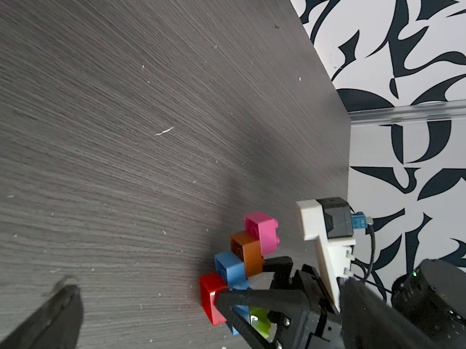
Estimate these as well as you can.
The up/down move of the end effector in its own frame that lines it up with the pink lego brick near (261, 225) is 122 millimeters down.
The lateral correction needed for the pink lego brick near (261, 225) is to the right.
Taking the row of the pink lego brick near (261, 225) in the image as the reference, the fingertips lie below it.
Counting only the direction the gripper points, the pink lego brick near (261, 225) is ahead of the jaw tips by 168 millimeters.
